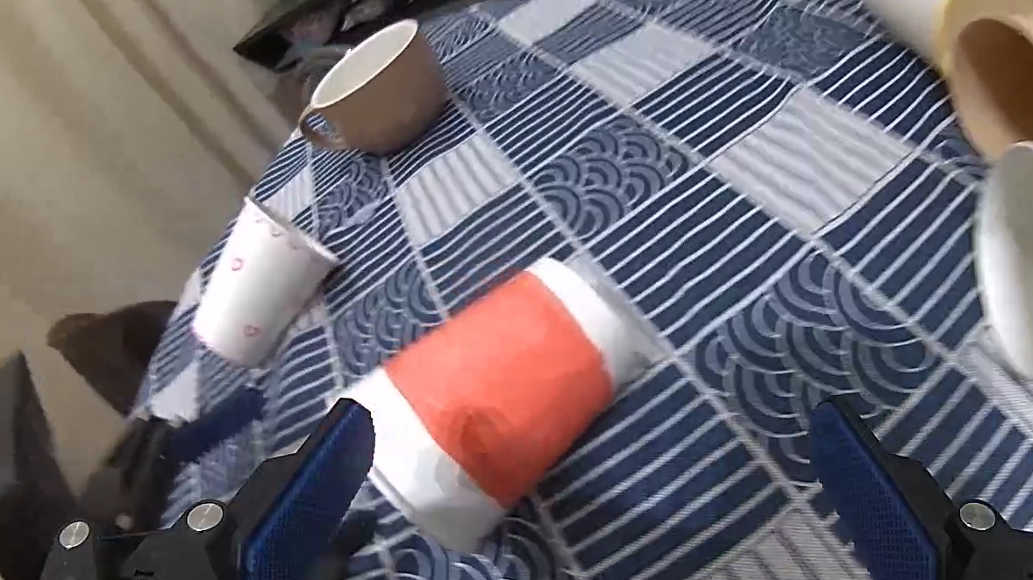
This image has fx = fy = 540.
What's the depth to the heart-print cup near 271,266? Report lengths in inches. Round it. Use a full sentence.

The heart-print cup near 271,266 sits 11 in from the camera.

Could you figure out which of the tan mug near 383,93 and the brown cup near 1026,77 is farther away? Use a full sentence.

Measured from the camera, the farther of the tan mug near 383,93 and the brown cup near 1026,77 is the tan mug.

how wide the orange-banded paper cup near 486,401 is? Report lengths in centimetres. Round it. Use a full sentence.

The true width of the orange-banded paper cup near 486,401 is 6 cm.

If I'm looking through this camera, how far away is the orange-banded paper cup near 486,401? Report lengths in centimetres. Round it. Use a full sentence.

From the lens, the orange-banded paper cup near 486,401 is about 16 cm away.

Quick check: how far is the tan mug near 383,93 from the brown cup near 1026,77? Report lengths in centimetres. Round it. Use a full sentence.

The tan mug near 383,93 and the brown cup near 1026,77 are 39 cm apart.

